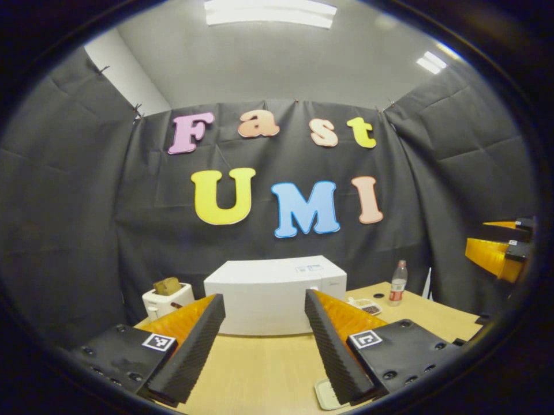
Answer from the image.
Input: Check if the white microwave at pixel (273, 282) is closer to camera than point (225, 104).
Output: yes
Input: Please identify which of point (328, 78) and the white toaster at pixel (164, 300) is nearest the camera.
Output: white toaster at pixel (164, 300)
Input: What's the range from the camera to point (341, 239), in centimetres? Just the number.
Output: 100.1
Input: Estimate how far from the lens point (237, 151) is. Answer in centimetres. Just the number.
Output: 105.7
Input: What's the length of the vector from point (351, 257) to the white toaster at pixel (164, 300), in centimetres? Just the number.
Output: 96.4
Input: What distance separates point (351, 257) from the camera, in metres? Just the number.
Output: 0.975
